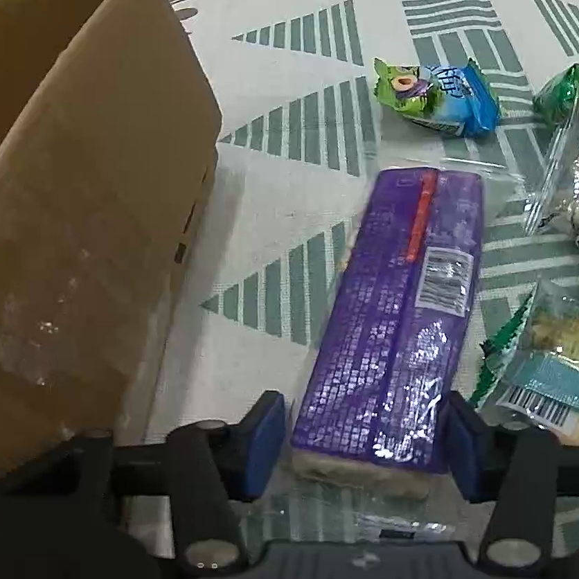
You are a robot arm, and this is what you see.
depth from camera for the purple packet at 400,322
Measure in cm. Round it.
Roughly 15 centimetres from the viewpoint.
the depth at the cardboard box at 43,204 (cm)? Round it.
Close to 9 centimetres.
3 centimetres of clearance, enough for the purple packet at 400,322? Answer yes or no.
No
